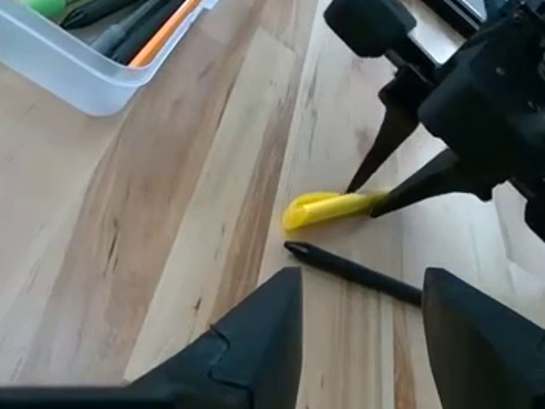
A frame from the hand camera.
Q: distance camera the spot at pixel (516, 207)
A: 0.471 m, roughly.
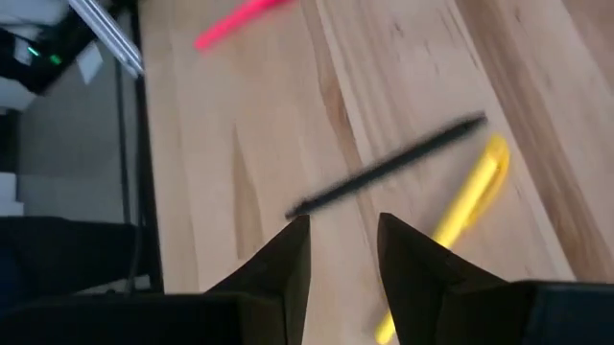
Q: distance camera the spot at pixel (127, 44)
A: 0.367 m, roughly.
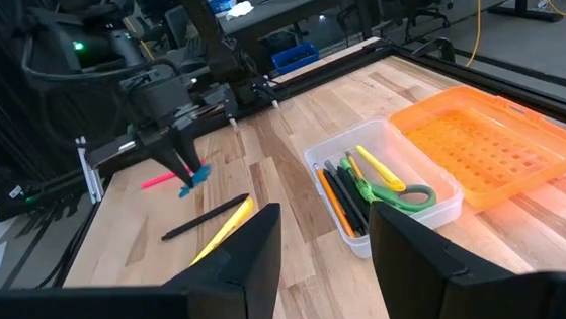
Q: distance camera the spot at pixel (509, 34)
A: 2.513 m, roughly.
